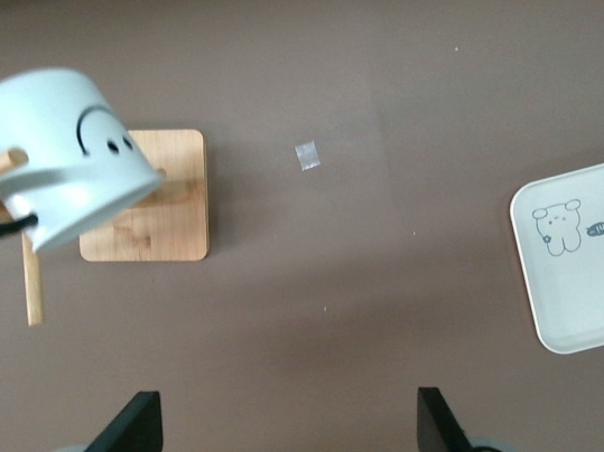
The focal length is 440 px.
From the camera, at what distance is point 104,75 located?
1.770 feet

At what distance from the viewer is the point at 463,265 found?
0.53m

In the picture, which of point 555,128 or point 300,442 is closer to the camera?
point 555,128

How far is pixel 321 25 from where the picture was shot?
0.52 metres

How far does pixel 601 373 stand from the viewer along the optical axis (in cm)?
52.3

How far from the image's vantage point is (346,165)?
0.53m

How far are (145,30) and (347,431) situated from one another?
559mm

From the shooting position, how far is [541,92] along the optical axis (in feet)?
1.66

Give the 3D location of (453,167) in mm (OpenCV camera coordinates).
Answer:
(183, -71, 518)

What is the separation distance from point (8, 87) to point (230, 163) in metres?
0.29

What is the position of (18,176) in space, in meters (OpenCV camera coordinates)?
(-0.164, -0.029, 0.257)

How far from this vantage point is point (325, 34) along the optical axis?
51.8 cm

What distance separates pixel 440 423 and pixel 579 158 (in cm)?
50.5

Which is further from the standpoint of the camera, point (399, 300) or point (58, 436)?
point (58, 436)

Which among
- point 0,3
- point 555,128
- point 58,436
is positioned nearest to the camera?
point 555,128

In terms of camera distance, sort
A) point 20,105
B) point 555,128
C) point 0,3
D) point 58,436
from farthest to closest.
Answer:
1. point 58,436
2. point 0,3
3. point 555,128
4. point 20,105

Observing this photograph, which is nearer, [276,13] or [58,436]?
[276,13]

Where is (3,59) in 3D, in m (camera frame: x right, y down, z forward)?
(-0.364, -0.203, 0.547)

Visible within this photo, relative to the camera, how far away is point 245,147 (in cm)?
53.4

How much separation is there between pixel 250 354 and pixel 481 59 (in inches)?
18.01

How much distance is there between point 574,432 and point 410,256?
31.1cm

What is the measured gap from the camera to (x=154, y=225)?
53.8cm

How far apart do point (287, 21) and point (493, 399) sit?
533 millimetres
